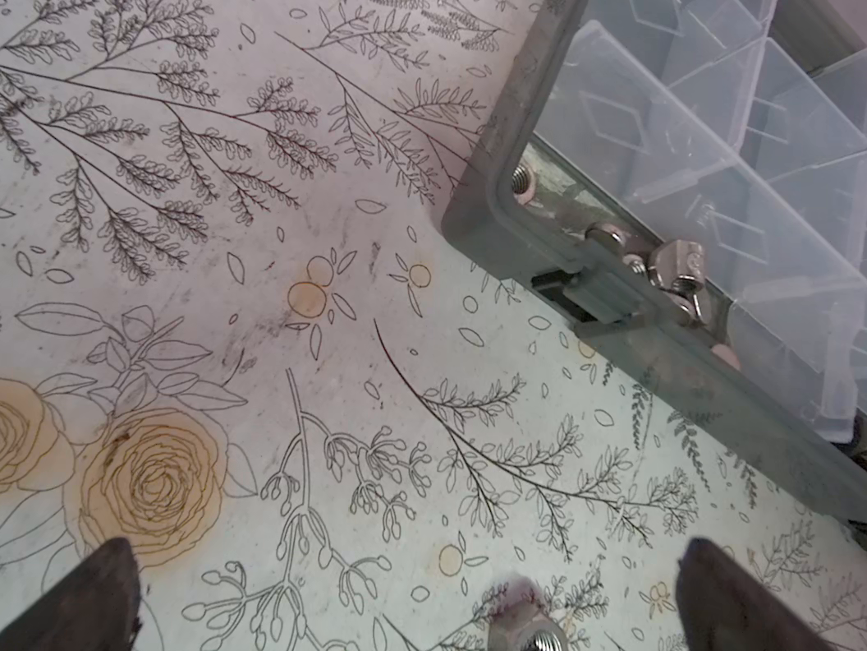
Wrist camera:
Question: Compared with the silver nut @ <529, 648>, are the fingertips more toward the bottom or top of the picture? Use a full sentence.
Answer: The fingertips are nearer the top of the picture than the silver nut @ <529, 648>.

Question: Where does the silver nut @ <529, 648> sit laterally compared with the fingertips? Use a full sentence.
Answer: The off-center distance of the silver nut @ <529, 648> from the gripper centerline is 1.6 in right.

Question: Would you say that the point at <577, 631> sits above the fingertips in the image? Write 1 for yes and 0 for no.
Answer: 0.

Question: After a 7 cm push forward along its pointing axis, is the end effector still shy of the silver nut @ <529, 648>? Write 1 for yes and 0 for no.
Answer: 0

